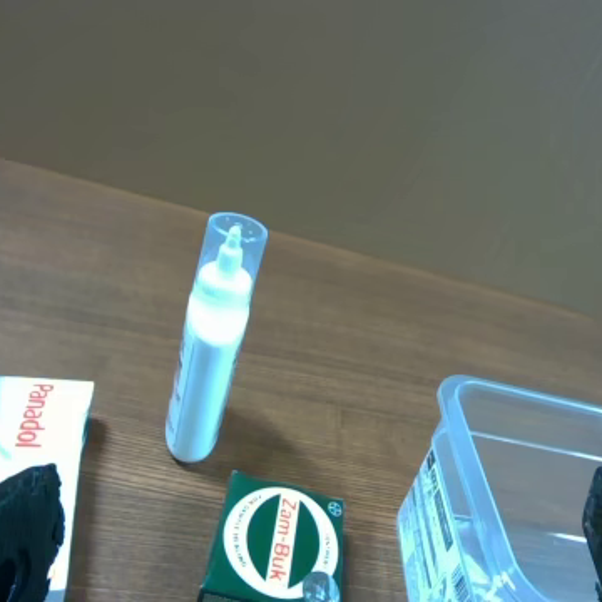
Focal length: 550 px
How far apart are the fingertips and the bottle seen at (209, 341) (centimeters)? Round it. 18 cm.
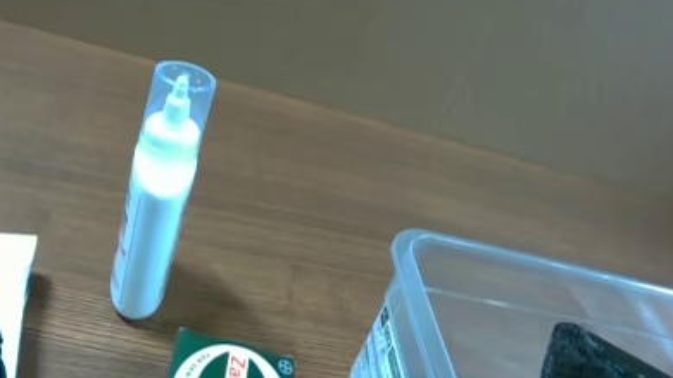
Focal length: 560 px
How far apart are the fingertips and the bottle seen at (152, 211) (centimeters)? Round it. 18 cm.
